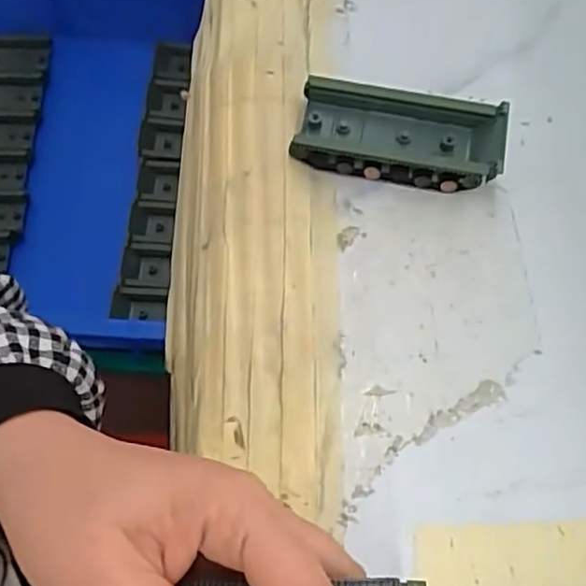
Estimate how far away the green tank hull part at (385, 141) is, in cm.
32.6
